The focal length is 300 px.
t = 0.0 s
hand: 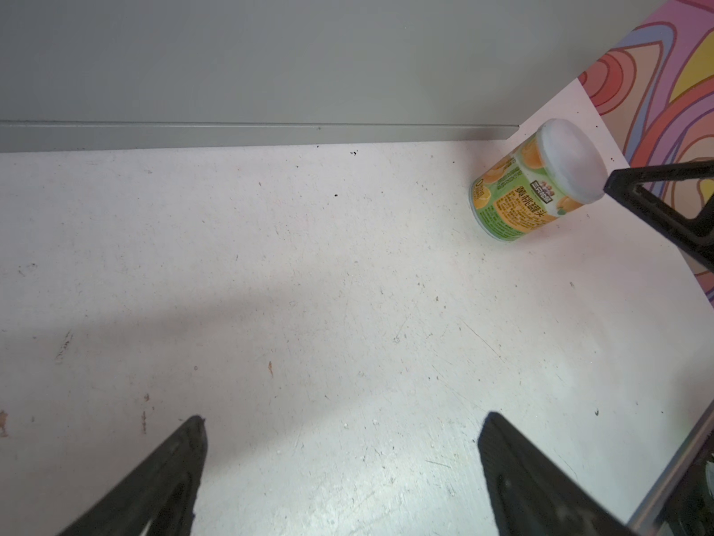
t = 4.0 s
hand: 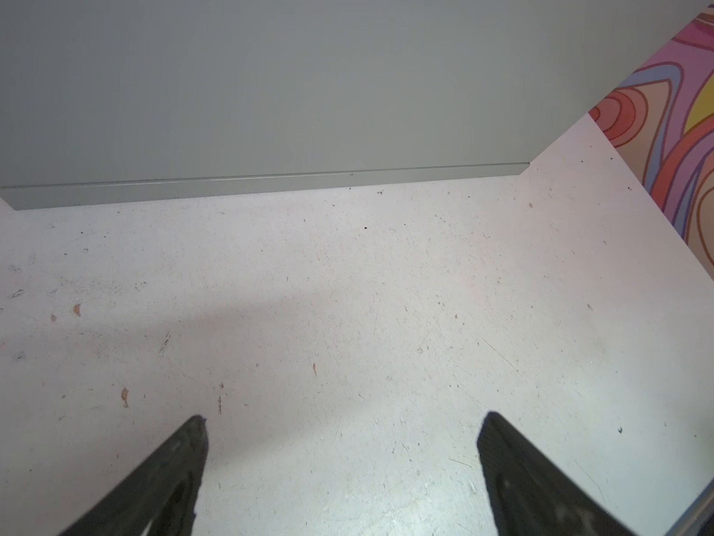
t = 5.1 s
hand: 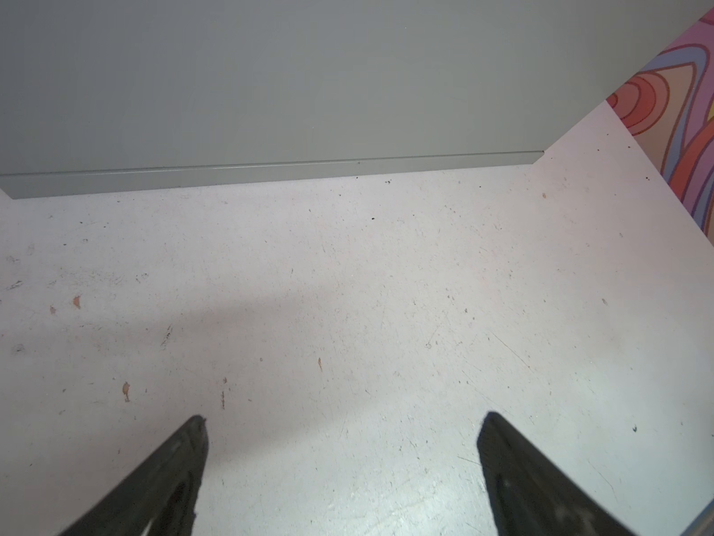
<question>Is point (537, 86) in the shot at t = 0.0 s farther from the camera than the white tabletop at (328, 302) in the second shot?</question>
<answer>yep</answer>
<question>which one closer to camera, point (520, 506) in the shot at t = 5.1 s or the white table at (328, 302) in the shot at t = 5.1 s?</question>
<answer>point (520, 506) in the shot at t = 5.1 s</answer>
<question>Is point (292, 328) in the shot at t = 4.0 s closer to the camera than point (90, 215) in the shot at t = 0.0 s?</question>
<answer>nope</answer>
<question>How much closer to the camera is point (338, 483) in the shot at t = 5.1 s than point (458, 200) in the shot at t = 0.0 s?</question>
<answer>11 centimeters</answer>
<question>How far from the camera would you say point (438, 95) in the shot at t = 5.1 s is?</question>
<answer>25 centimeters</answer>
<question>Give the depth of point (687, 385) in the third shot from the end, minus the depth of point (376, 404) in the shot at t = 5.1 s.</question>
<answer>16 centimeters</answer>
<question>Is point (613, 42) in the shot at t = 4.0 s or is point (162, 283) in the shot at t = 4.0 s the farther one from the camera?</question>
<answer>point (613, 42) in the shot at t = 4.0 s</answer>
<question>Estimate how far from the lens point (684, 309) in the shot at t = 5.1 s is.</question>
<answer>41 centimeters</answer>
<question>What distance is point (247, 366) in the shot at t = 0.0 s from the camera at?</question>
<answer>18 centimeters</answer>
